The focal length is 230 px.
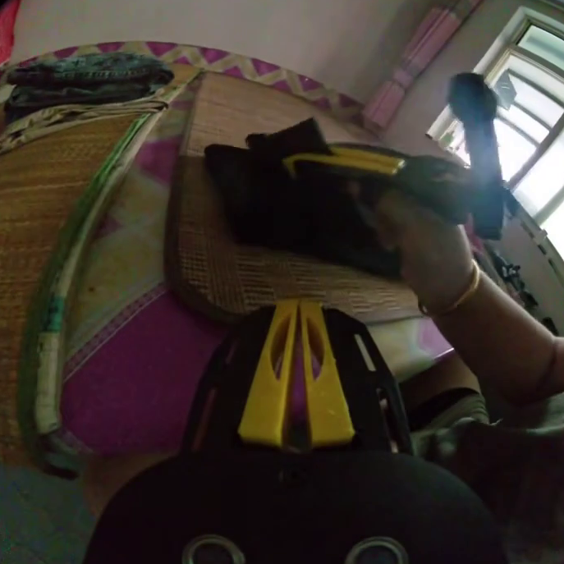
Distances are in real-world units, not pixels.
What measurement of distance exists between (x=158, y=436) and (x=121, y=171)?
0.354 m

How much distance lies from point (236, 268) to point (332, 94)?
87.54 inches

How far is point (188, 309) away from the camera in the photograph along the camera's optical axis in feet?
0.678

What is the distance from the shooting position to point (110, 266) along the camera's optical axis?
7.92 inches

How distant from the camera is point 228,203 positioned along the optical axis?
299 mm

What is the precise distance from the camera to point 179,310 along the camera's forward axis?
0.203m

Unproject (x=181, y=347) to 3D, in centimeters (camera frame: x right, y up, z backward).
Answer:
(-8.7, -5.4, -18.2)

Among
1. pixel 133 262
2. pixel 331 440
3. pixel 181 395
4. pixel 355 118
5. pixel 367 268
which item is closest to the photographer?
pixel 331 440

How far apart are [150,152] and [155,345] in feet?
1.195

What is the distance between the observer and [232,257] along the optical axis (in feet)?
0.853

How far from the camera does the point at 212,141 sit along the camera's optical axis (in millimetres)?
433

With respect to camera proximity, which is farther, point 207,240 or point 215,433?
point 207,240

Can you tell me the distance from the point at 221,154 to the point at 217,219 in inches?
5.73

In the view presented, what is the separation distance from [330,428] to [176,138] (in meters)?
0.549

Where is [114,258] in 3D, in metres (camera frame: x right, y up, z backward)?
(-0.176, 0.027, -0.208)

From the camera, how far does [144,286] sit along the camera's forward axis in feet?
0.669

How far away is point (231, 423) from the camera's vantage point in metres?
0.063

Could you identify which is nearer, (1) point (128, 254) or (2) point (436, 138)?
(1) point (128, 254)

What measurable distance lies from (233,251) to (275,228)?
6.1 cm

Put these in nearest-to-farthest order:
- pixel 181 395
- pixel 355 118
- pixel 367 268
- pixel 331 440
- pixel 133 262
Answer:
pixel 331 440, pixel 181 395, pixel 133 262, pixel 367 268, pixel 355 118

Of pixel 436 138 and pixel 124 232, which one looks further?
pixel 436 138

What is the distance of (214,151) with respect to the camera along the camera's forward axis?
361 mm

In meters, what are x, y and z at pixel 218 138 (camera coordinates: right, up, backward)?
(-0.145, 0.319, -0.455)
